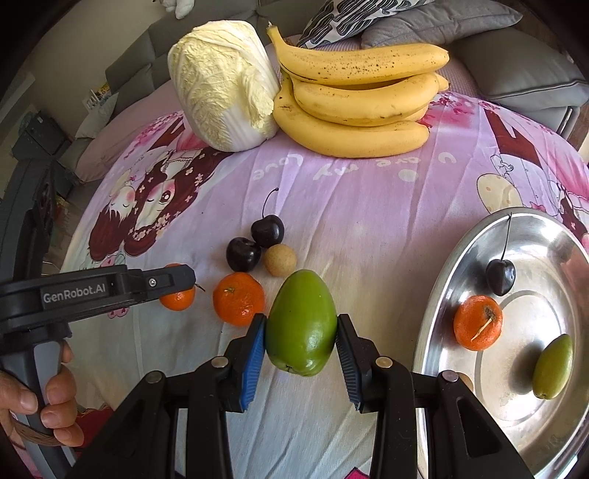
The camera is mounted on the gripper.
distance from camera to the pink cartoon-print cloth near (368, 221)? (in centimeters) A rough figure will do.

Around 18 centimeters.

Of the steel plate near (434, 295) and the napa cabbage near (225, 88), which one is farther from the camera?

The napa cabbage is the farther one.

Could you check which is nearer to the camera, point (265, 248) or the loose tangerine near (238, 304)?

Going with the loose tangerine near (238, 304).

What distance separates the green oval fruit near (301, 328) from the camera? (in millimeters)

That's 100 millimeters.

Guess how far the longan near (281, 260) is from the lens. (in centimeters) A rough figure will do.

Roughly 17 centimeters from the viewpoint.

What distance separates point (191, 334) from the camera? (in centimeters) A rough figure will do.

I'd say 18 centimeters.

